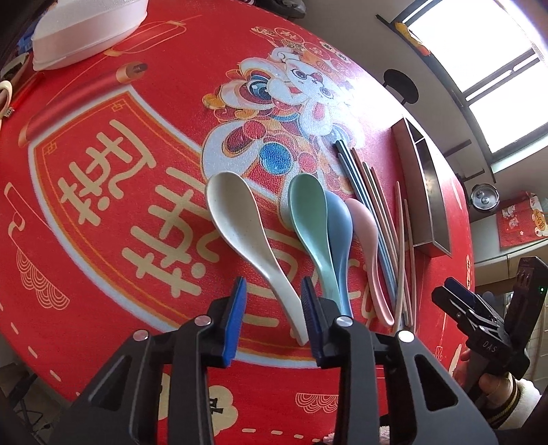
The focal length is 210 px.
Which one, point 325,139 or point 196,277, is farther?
point 325,139

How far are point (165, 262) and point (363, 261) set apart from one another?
189 mm

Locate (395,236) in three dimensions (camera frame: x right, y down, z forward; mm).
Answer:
(159, 11, 241)

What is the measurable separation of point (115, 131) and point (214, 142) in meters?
0.10

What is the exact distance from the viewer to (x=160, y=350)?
0.207 feet

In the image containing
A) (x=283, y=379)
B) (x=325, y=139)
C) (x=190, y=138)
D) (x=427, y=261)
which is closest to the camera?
(x=283, y=379)

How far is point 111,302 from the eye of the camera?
106 mm

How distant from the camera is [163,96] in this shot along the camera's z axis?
161mm

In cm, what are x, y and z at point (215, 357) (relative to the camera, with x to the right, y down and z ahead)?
(-2.0, 4.6, 6.3)

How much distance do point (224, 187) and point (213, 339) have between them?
4.06 inches

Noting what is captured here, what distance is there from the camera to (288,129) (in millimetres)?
216

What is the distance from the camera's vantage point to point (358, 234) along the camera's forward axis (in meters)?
0.20

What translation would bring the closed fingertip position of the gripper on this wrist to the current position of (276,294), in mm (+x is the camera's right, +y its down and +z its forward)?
(3, 11, 10)

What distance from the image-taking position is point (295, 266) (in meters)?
0.17

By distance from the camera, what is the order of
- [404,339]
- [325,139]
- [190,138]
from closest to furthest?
[404,339] → [190,138] → [325,139]

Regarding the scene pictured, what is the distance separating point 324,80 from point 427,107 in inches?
47.60

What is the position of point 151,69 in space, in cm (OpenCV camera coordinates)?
(-14.0, -18.4, 16.3)

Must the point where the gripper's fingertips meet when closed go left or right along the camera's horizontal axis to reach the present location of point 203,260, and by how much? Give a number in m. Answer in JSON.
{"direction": "left", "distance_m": 0.049}

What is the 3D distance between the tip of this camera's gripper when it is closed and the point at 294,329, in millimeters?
44

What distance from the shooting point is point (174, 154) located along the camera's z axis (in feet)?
0.51

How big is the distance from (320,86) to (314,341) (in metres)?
0.35

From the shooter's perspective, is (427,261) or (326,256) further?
(427,261)

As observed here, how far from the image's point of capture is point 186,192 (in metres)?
0.15

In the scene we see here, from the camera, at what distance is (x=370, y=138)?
0.963ft

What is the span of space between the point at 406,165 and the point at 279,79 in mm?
255

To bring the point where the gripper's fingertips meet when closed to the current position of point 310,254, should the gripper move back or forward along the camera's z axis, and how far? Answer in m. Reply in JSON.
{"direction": "forward", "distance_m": 0.037}

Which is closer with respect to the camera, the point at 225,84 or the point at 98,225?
the point at 98,225
